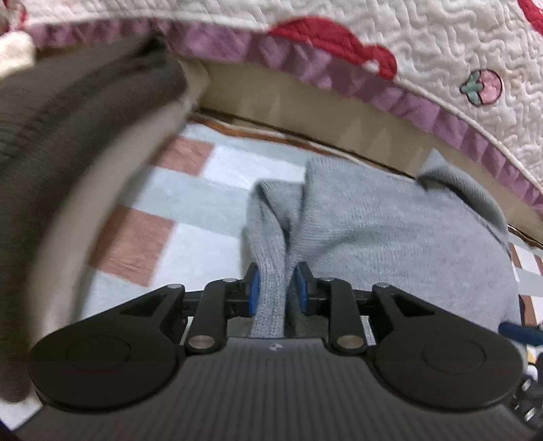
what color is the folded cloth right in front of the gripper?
the folded cloth is grey.

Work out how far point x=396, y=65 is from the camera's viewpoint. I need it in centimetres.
25.9cm.

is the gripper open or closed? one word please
open

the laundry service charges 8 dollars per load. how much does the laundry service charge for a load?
it charges 8 dollars per load.

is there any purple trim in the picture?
yes, there's a purple strip along the edge of the white quilted fabric.

